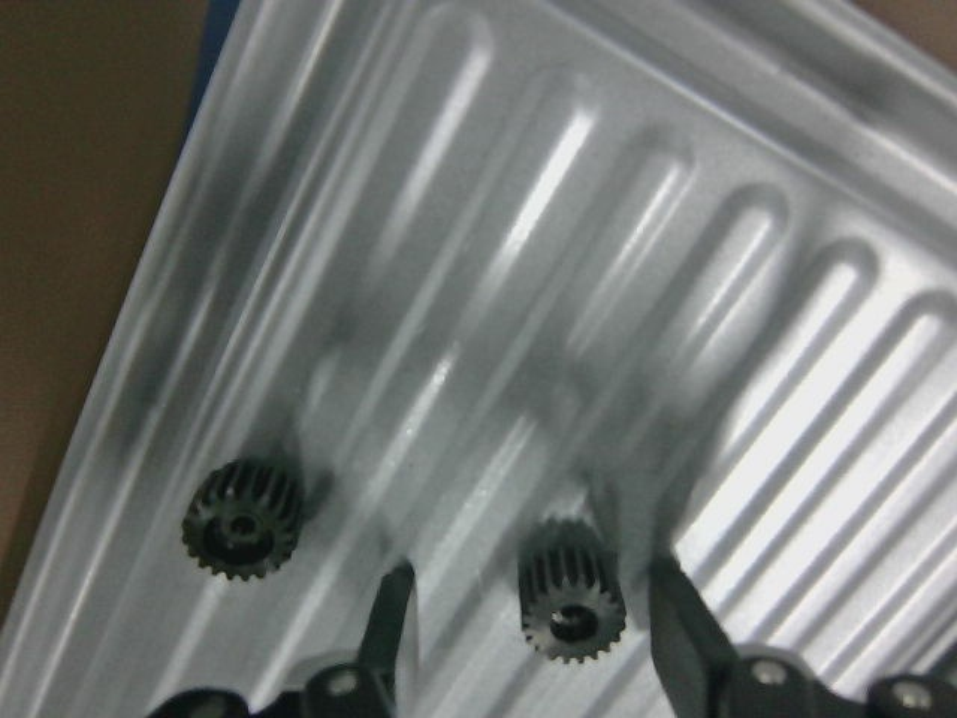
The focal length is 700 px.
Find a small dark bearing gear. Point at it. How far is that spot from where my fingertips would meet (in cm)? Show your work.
Where the fingertips would meet: at (532, 609), depth: about 16.0 cm
Small dark bearing gear: at (244, 516), depth: about 13.7 cm
Forward = object depth - fingertip depth = 13.7 - 16.0 = -2.3 cm
Right of the fingertips: about -5.8 cm
Down from the fingertips: about -2.7 cm
Total distance = sqrt(forward^2 + right^2 + down^2) = sqrt((-2.3)^2 + (-5.8)^2 + (-2.7)^2) = 6.8 cm
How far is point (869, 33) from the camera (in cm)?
11.5
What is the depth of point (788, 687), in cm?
10.6
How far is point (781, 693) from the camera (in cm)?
10.5
